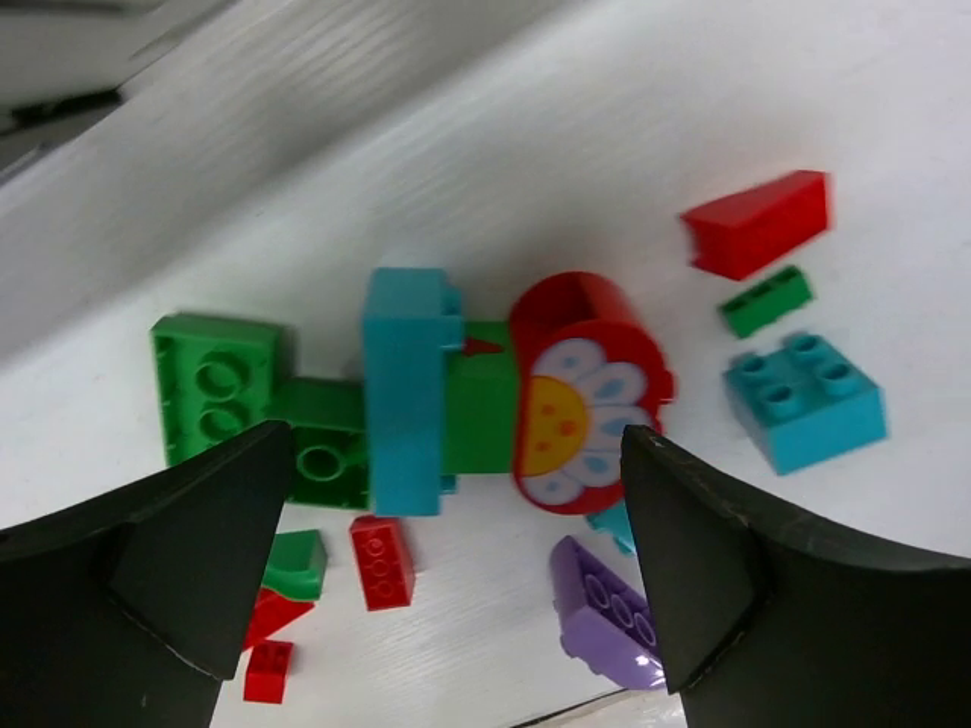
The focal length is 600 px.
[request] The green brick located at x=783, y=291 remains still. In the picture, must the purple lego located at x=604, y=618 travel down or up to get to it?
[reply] Up
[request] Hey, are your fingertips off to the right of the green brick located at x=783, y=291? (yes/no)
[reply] No
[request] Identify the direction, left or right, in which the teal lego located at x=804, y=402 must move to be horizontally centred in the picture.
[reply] Left
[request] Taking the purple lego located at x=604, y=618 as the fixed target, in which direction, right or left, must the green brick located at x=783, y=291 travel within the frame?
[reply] Left
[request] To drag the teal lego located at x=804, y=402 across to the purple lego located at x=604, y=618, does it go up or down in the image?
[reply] Down
